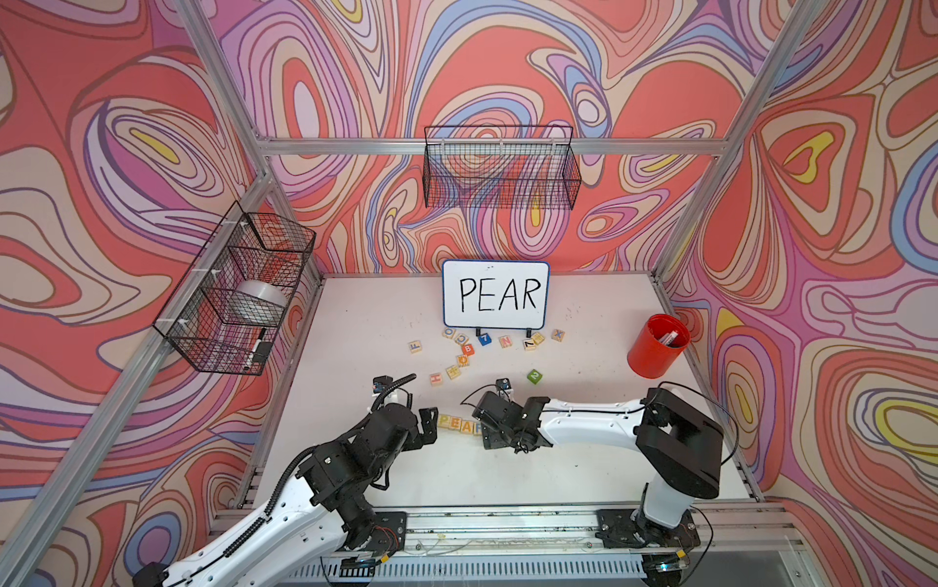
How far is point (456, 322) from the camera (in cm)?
106.3
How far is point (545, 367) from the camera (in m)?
1.012
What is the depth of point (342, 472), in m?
0.515
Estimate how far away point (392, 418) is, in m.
0.559
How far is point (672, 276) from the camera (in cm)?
120.5
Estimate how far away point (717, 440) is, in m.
0.486
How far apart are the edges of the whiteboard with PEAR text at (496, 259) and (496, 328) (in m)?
0.206
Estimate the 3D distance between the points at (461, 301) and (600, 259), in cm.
53.5
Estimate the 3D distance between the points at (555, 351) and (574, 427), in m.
0.508
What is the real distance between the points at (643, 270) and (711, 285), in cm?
28.6
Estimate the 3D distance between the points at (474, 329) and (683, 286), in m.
0.682
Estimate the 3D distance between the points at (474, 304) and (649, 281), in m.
0.629
